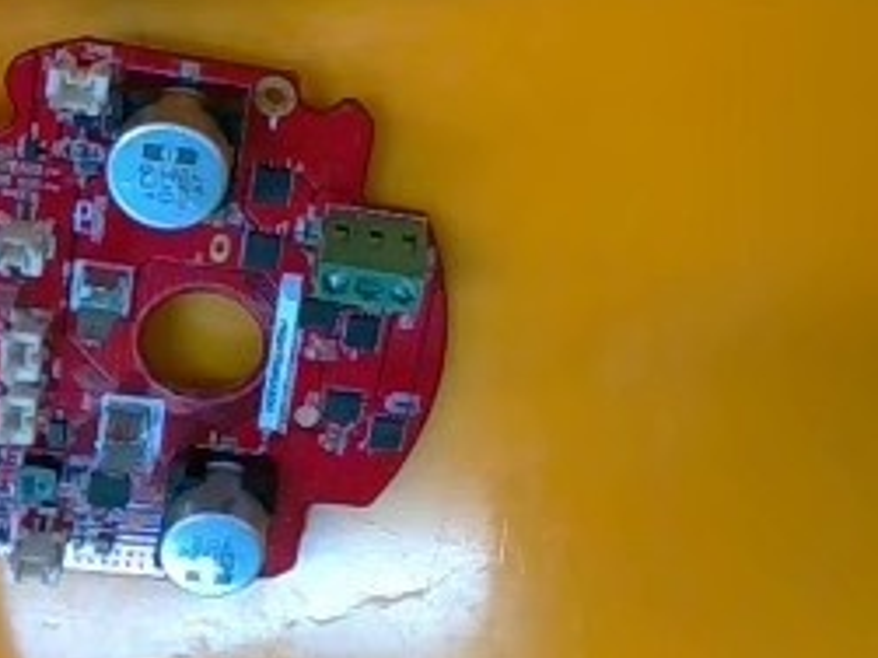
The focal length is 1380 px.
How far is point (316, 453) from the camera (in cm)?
22.2
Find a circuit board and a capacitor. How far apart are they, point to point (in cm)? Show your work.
Circuit board: at (5, 313), depth ≈ 20.3 cm
Capacitor: at (169, 162), depth ≈ 18.2 cm
Offset across the image ≈ 3.8 cm
Depth offset = 20.3 - 18.2 = 2.1 cm
Total distance = √(offset across the image² + depth offset²) = √(3.8² + 2.1²) = 4.3 cm
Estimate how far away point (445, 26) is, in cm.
20.1
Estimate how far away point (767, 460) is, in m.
0.230
